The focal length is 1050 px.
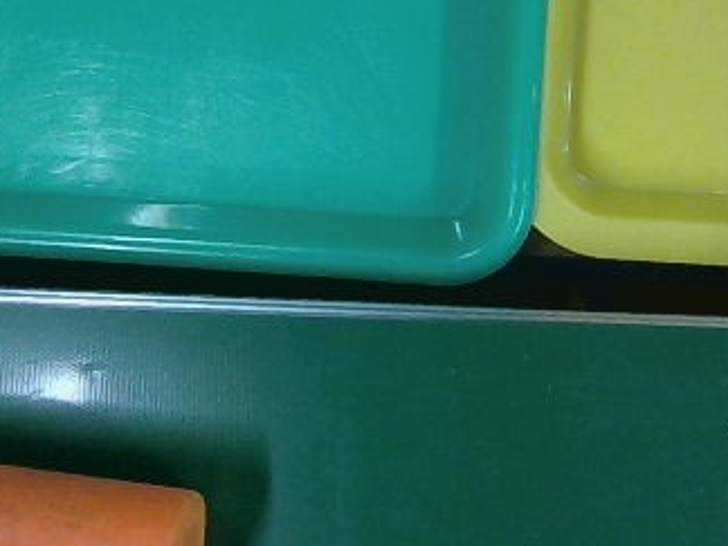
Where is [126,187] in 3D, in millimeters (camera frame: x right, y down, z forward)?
(-84, -31, 385)

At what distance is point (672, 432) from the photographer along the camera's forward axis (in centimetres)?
31.2

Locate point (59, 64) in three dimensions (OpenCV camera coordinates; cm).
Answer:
(-10.8, -7.5, 38.2)

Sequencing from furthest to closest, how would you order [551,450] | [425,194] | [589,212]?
[425,194], [589,212], [551,450]

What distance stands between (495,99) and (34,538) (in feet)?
0.63

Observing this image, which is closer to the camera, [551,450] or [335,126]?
[551,450]

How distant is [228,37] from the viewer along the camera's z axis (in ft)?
1.23

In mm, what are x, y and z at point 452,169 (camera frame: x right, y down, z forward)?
(31, -37, 367)

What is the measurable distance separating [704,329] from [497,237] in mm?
74

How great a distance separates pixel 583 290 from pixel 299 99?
123 millimetres

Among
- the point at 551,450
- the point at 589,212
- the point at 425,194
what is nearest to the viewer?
the point at 551,450

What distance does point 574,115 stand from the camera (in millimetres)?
365

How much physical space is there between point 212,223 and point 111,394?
0.07 meters

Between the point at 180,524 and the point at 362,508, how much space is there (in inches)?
2.14

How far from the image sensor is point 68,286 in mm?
390

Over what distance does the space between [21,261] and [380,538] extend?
0.17m

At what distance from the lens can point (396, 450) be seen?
1.055 ft

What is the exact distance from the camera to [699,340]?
1.009ft

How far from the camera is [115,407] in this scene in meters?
0.33

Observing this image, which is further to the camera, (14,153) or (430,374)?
(14,153)

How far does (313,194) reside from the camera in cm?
37.7

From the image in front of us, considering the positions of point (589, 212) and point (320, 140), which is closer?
point (589, 212)

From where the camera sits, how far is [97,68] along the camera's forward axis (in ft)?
1.25
